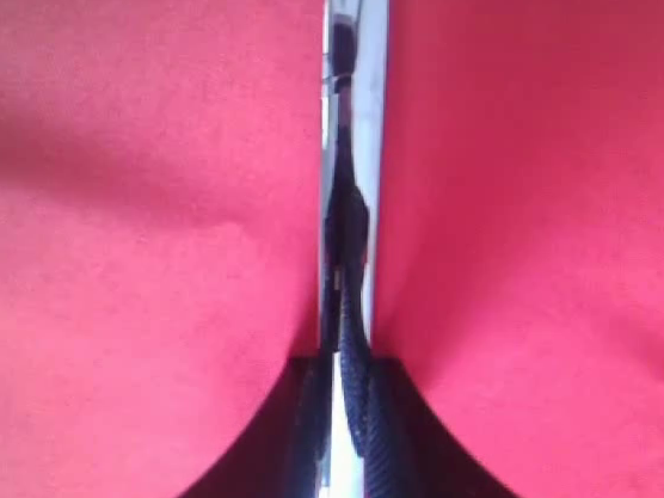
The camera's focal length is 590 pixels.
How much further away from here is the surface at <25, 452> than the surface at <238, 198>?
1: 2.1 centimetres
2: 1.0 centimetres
1
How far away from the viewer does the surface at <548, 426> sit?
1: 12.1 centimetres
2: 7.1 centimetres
1
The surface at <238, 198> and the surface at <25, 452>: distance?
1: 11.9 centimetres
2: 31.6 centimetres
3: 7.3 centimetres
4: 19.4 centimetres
3
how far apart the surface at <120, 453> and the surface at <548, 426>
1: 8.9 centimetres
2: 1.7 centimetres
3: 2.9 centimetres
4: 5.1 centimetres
1
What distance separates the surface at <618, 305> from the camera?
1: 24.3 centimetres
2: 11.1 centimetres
2
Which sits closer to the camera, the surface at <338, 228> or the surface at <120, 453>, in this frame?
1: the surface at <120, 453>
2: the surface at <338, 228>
2
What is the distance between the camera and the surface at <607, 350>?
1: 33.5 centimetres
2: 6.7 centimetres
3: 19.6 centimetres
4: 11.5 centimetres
4
